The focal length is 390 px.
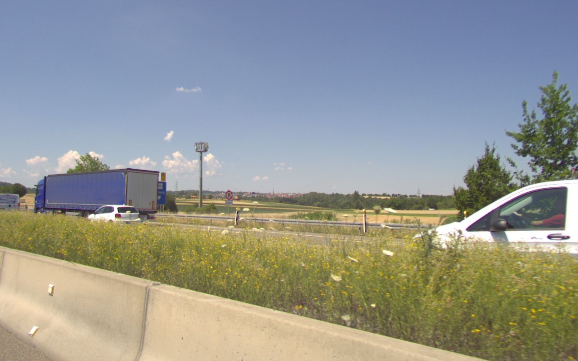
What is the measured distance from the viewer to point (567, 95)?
817 inches

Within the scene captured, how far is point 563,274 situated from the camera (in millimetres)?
2437

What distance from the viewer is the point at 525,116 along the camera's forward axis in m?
21.3

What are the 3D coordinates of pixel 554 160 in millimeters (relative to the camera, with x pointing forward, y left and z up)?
(20419, -12992, 916)

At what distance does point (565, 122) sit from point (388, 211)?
2194 cm

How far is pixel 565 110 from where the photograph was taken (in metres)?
20.4

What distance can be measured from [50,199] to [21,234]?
104 ft

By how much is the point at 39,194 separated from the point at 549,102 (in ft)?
127

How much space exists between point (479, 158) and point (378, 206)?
890 inches

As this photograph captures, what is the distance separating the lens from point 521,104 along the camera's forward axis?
70.3 ft

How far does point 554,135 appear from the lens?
67.5 ft

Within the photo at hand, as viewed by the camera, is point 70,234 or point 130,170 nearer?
point 70,234

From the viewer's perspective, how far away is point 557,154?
20.1m

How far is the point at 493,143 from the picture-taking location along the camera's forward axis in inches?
913

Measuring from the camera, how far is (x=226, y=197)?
31.1 metres

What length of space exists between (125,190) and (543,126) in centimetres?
2439

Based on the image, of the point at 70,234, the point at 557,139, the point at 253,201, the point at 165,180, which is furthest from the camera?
the point at 165,180

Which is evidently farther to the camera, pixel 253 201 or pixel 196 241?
pixel 196 241

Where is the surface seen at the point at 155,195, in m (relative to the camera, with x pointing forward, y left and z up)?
(26.31, 9.23, -1.01)

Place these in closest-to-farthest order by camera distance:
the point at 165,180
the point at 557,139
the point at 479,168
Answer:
the point at 557,139 → the point at 479,168 → the point at 165,180

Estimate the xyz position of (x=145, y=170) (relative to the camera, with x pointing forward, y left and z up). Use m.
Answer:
(25.85, 9.71, 0.63)

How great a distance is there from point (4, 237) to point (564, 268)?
7.53 m

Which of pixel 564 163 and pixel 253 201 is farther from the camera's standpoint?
pixel 564 163
